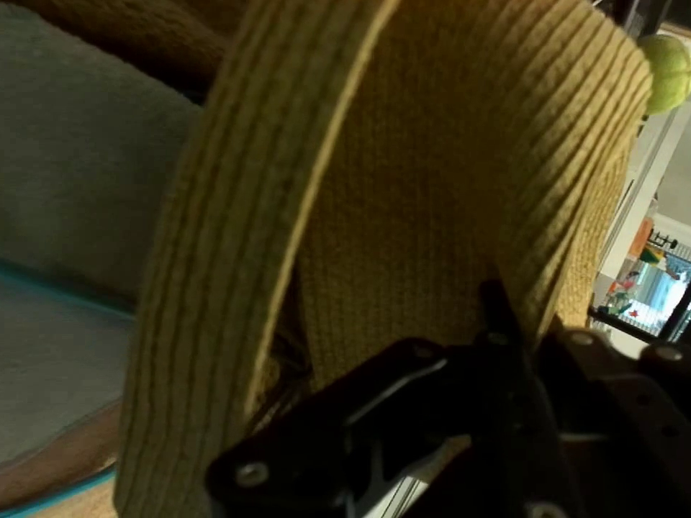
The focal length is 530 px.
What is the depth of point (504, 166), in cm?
12.8
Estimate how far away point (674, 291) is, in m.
2.298
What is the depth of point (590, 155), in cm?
12.3
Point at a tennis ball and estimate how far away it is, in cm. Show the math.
Location: (669, 71)
Endpoints: (666, 34), (672, 109)
Size in the image = √((672 − 666)² + (109 − 34)²) = 75 px
Physical size ≈ 5.9 cm
Distance = focal length × physical size ÷ size in the image = 530 × 5.9 ÷ 75 = 41.7 cm
